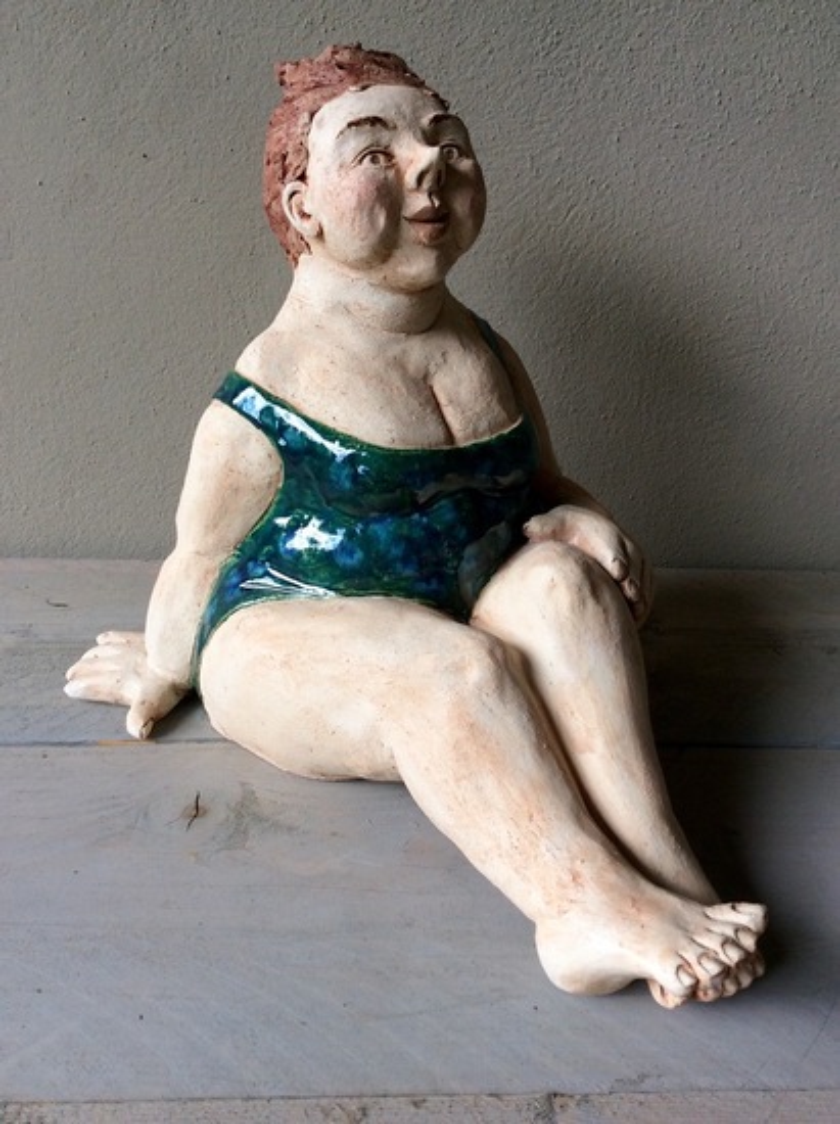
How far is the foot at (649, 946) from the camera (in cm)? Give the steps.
Endpoints: (535, 924), (757, 955)
True size ≈ 8.6 cm
Size in pixels = √((757 - 535)² + (955 - 924)²) = 224 px
Focal length ≈ 1040 px
Distance = focal length · true size / size in pixels = 1040 · 8.6 / 224 = 39.9 cm
